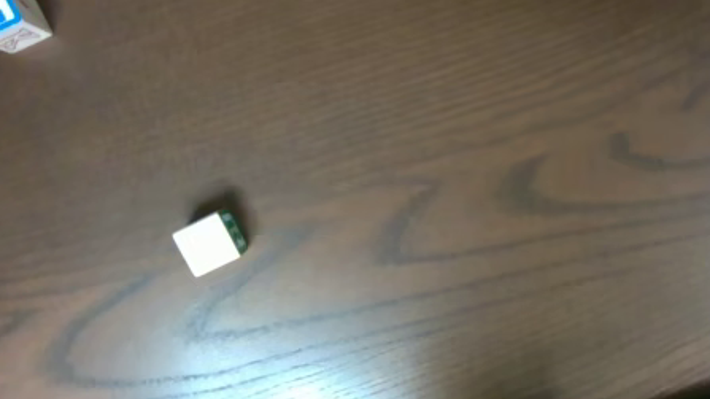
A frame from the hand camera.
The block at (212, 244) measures 4 centimeters across.
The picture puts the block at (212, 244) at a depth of 31 centimeters.
